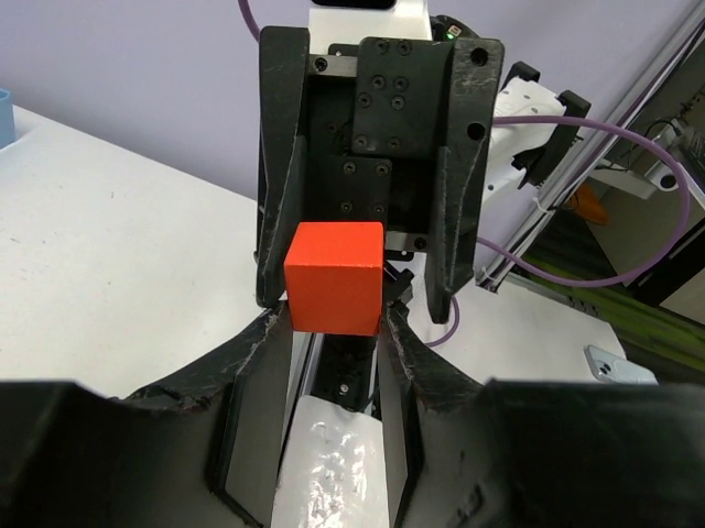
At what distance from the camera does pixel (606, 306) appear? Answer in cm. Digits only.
322.7

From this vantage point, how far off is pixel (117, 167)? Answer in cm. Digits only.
67.8

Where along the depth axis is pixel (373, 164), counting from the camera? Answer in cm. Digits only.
19.5

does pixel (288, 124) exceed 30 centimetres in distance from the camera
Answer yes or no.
no

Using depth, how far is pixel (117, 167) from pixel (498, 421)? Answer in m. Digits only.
0.767

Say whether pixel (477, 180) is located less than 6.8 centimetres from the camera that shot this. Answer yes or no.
no

